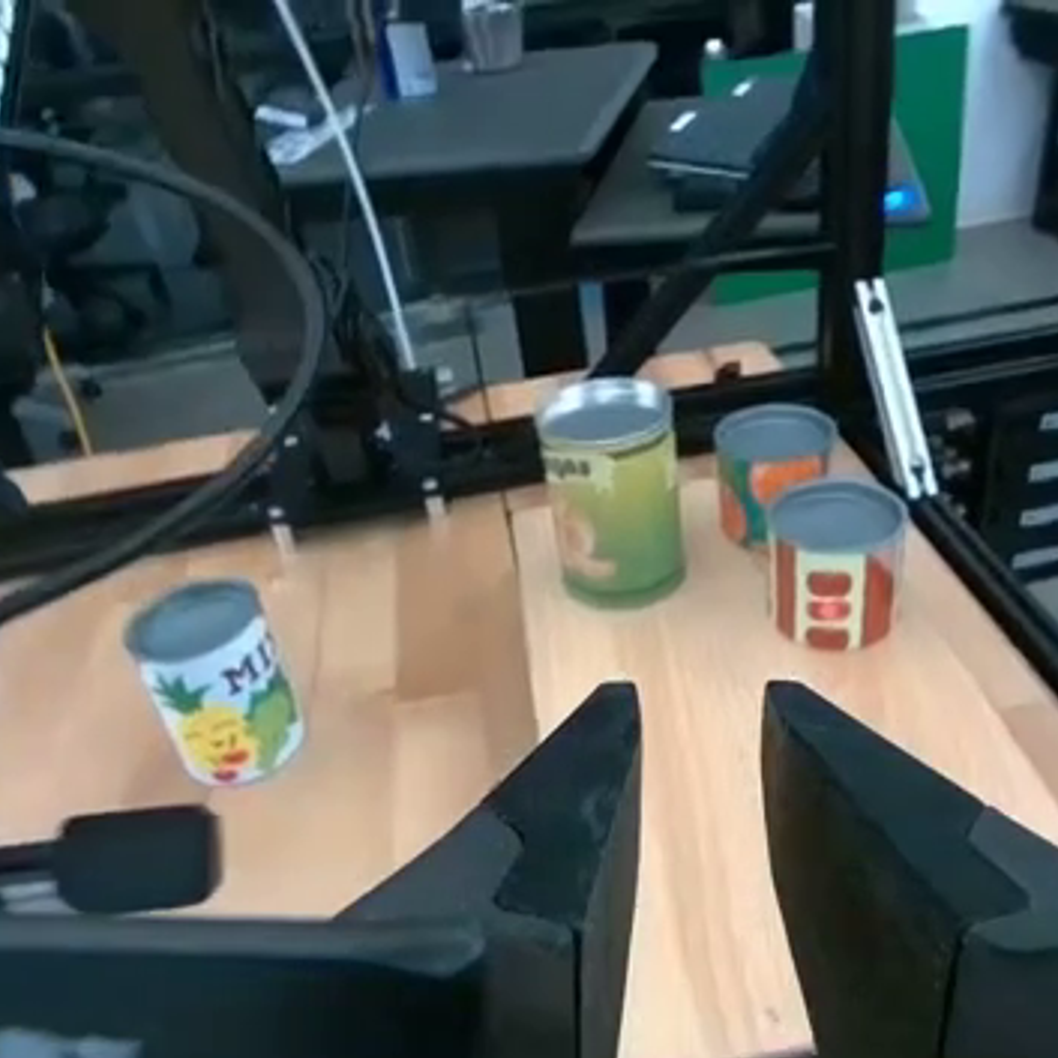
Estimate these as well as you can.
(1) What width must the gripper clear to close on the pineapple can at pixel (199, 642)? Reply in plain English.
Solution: The pineapple can at pixel (199, 642) is approximately 6.0 centimetres in width.
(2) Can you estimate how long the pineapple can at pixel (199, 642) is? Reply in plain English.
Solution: The estimate for the length of the pineapple can at pixel (199, 642) is 10.4 centimetres.
